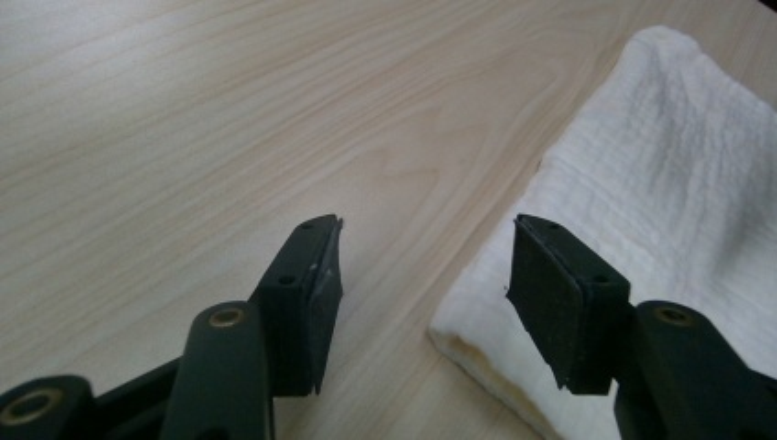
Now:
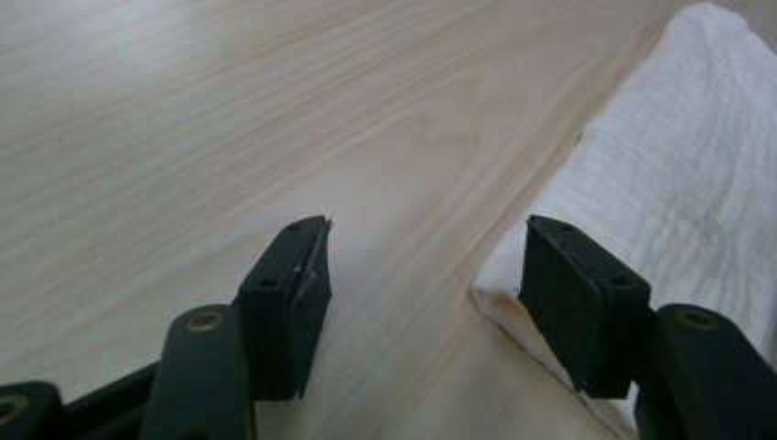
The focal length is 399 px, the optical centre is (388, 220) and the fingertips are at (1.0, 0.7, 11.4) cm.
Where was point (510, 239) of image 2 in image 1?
[467, 275]
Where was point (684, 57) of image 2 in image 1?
[638, 82]
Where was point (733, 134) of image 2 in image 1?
[687, 156]
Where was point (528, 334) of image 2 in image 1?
[486, 372]
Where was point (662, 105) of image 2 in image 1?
[618, 131]
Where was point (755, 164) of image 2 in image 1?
[708, 184]
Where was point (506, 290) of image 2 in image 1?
[459, 332]
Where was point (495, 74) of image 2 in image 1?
[455, 103]
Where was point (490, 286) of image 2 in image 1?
[444, 329]
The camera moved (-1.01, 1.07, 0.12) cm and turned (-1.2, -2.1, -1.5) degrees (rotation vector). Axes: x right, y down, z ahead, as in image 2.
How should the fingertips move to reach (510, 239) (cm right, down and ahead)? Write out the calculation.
Same point in image 1: (467, 275)
Lens distortion: small
Without the rotation = (467, 275) rotated by (1.2, 2.1, 1.5) degrees = (481, 269)
Disparity in y = 269 − 239 = 30 px
Pixels from centre = 269 − 220 = 49 px
Depth = (focal length × move down − pixels from centre × move ahead) / disparity = (399 × 1.07 − 49 × 0.12) / 30 = (426.93 − 5.88) / 30 = 421.05 / 30 = 14.0 cm
Right of the camera = (x − centre x) × depth / focal length = (510 − 388) × 14.0 / 399 = 4.3 cm
Down from the camera = (y − centre y) × depth / focal length = (239 − 220) × 14.0 / 399 = 0.7 cm
From the fingertips = (right, down, depth) − fingertips = (4.3, 0.7, 14.0) − (1.0, 0.7, 11.4) = (3.3, 0.0, 2.6) cm
Is that point where the fingertips would close? no
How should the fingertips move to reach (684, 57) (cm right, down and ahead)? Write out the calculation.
Same point in image 1: (638, 82)
Lens distortion: small
Without the rotation = (638, 82) rotated by (1.2, 2.1, 1.5) degrees = (665, 76)
Disparity in x = 665 − 684 = -19 px
Pixels from centre = 665 − 388 = 277 px
Depth = (focal length × move right − pixels from centre × move ahead) / disparity = (399 × (-1.01) − 277 × 0.12) / (-19) = (-402.99 − 33.24) / (-19) = -436.23 / (-19) = 23.0 cm
Right of the camera ≈ 17.3 cm
Down from the camera ≈ -9.4 cm
From the fingertips = (right, down, depth) − fingertips = (17.3, -9.4, 23.0) − (1.0, 0.7, 11.4) = (16.3, -10.1, 11.6) cm
Is that point where the fingertips would close? no
